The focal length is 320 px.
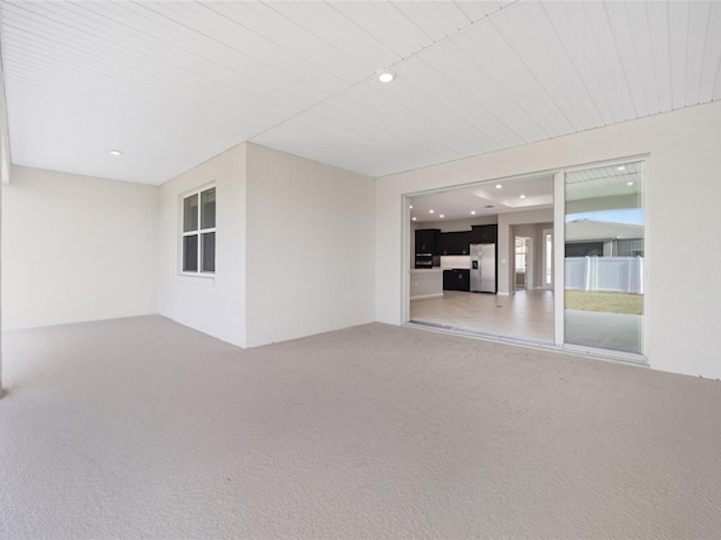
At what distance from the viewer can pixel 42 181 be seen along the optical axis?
18.7ft

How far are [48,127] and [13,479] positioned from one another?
3959mm

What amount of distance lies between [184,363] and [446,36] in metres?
3.93

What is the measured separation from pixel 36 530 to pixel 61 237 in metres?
6.14

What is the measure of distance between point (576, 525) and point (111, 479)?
223 centimetres

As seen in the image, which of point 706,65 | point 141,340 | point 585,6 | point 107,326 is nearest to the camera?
point 585,6

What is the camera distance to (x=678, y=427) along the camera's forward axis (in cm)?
211

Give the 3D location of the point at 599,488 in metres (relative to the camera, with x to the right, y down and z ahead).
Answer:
(1.19, 1.09, 1.57)

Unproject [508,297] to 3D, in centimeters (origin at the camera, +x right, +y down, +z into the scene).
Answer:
(455, 84, 977)

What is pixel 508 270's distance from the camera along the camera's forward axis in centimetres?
1044

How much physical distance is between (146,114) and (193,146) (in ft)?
3.10

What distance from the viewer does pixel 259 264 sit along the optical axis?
170 inches

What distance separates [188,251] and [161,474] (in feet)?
16.1

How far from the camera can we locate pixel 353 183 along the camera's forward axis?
5.64 meters

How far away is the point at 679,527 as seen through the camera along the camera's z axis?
1.33 metres

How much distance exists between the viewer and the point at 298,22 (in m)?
2.11

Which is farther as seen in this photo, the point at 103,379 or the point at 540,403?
the point at 103,379

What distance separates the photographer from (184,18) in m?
2.10

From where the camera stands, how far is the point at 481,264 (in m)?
11.2

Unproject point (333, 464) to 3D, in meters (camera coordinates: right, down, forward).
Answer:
(-0.15, 1.08, 1.81)

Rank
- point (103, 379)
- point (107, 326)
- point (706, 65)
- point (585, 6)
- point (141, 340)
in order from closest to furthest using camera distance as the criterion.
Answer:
point (585, 6) < point (706, 65) < point (103, 379) < point (141, 340) < point (107, 326)

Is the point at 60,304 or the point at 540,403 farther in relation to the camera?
the point at 60,304

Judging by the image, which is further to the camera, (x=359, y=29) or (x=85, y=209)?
(x=85, y=209)
